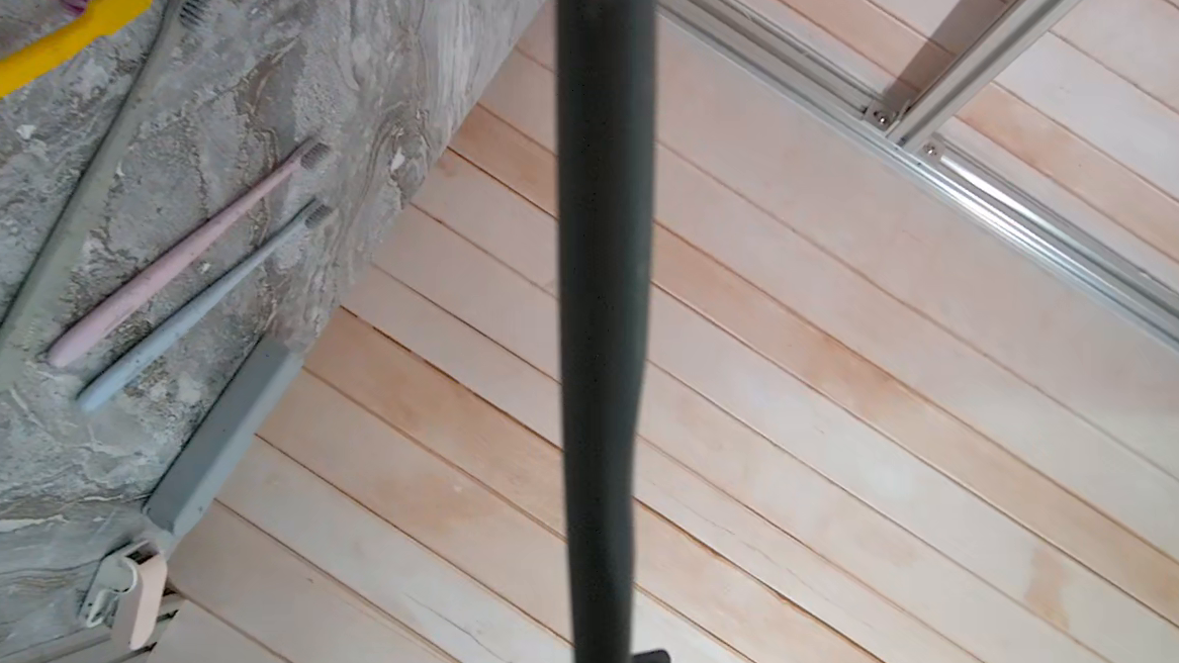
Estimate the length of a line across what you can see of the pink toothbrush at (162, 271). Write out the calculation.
True size ≈ 17.3 cm
Endpoints: (50, 362), (322, 143)
Size in the image = sqrt((322 - 50)^2 + (362 - 143)^2) = 349 px
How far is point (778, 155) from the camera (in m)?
0.715
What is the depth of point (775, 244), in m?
0.703
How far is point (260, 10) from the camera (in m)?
0.314
